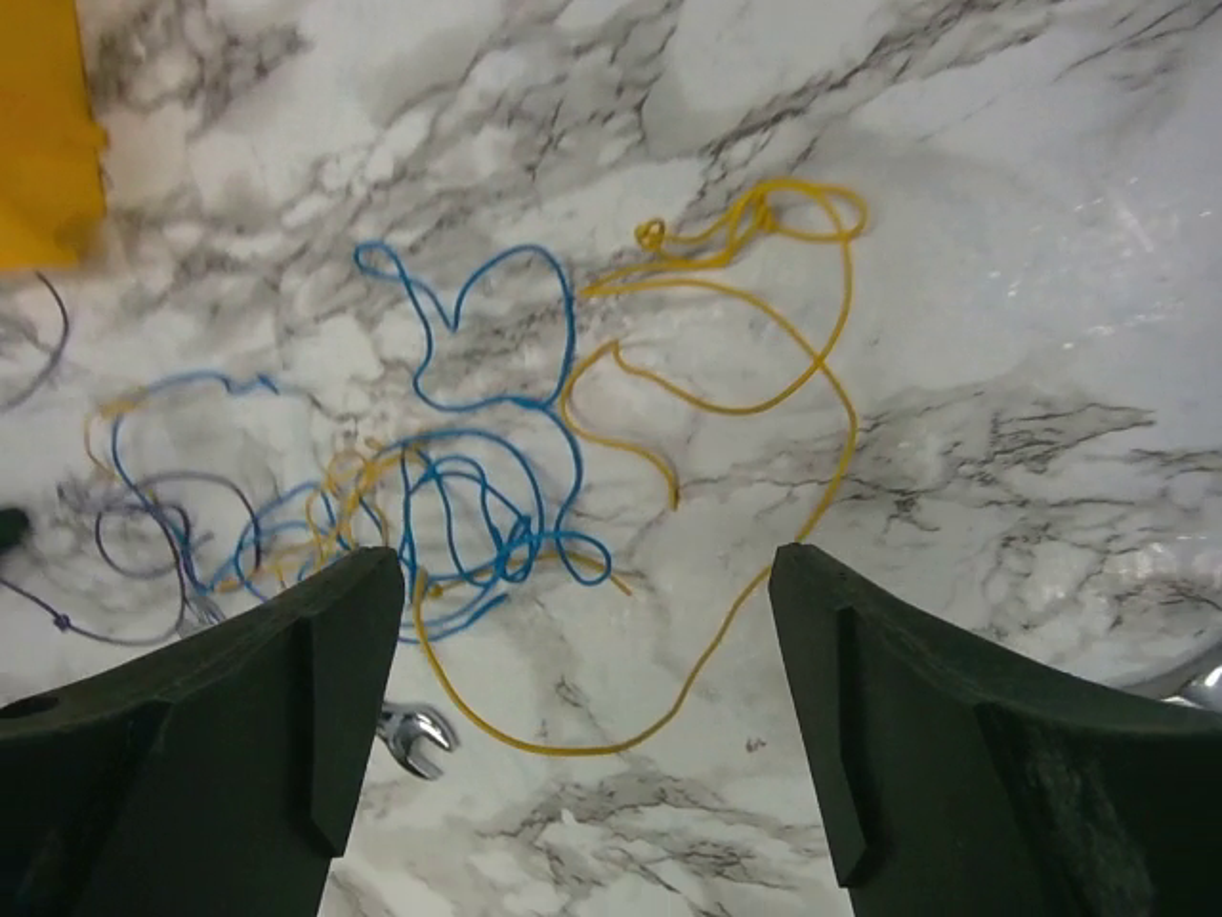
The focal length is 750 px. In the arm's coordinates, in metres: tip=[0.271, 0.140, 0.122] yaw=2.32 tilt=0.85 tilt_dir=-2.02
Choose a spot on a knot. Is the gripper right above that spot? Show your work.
Knot: at (652, 234)
Going straight down, the gripper lands at: (719, 492)
Error right in the picture: about -0.022 m
Error up in the picture: about 0.083 m
Picture right, in the arm's axes = (cos(yaw), sin(yaw)) = (cos(2.32), sin(2.32)) = (-0.681, 0.732)
Picture up, in the arm's axes = (-sin(yaw), cos(yaw)) = (-0.732, -0.681)
Move = error right * picture right + error up * picture up = -0.022 * (-0.681, 0.732) + 0.083 * (-0.732, -0.681) = (-0.046, -0.073) m
Target = tip + move = (0.271, 0.140) + (-0.046, -0.073) = (0.225, 0.067) m
Length of the move = sqrt((-0.046)^2 + (-0.073)^2) = 0.086 m
Lined up (within 0.02 m)? 0.086 >= 0.02, so no
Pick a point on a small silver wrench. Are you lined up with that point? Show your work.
Small silver wrench: at (405, 725)
Going straight down, the gripper lands at: (719, 492)
Error right in the picture: about -0.129 m
Error up in the picture: about -0.101 m
Picture right, in the arm's axes = (cos(yaw), sin(yaw)) = (cos(2.32), sin(2.32)) = (-0.681, 0.732)
Picture up, in the arm's axes = (-sin(yaw), cos(yaw)) = (-0.732, -0.681)
Move = error right * picture right + error up * picture up = -0.129 * (-0.681, 0.732) + (-0.101) * (-0.732, -0.681) = (0.162, -0.026) m
Target = tip + move = (0.271, 0.140) + (0.162, -0.026) = (0.433, 0.114) m
Length of the move = sqrt(0.162^2 + (-0.026)^2) = 0.164 m
Lined up (within 0.02 m)? 0.164 >= 0.02, so no
